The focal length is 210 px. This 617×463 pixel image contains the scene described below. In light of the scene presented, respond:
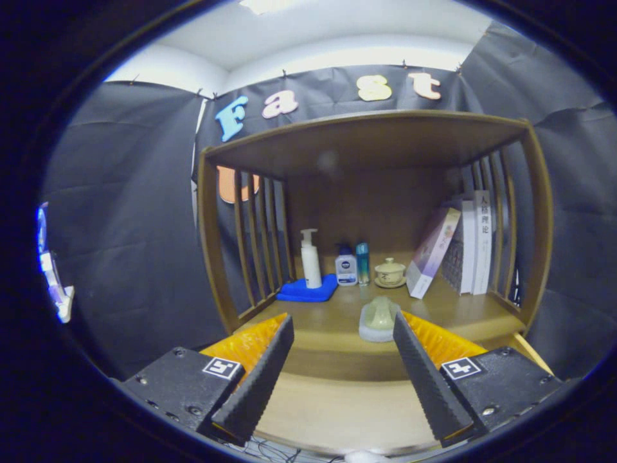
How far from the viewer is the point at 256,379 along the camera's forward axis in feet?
0.208

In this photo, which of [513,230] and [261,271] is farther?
[261,271]

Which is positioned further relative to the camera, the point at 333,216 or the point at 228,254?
the point at 228,254

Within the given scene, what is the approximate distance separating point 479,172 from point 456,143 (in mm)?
126

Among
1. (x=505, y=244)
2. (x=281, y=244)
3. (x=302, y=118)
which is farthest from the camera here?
(x=302, y=118)

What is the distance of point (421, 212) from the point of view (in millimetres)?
507

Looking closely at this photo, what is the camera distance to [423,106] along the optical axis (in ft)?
2.566

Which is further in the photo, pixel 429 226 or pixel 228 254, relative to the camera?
pixel 228 254

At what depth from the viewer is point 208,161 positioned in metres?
0.332

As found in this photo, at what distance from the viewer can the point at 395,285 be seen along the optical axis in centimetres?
48.0

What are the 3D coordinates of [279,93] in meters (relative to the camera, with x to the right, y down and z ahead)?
(-0.245, -1.035, 1.059)

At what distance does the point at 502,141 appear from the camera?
0.207 metres

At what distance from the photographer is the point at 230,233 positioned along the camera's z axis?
1.111 meters

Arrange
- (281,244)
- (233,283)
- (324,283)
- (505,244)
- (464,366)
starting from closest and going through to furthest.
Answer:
1. (464,366)
2. (505,244)
3. (324,283)
4. (281,244)
5. (233,283)

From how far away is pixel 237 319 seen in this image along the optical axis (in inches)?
14.07

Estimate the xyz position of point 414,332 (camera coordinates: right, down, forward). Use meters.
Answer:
(0.059, 0.069, 0.096)

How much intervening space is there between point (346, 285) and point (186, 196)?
1.075 metres

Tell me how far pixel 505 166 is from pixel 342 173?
42.2cm

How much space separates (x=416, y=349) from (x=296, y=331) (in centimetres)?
30.4

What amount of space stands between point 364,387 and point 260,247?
41.5cm

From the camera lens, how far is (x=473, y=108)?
64.9 cm

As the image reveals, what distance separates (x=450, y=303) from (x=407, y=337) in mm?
349

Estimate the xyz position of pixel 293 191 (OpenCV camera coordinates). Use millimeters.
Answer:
(-49, -140, 624)
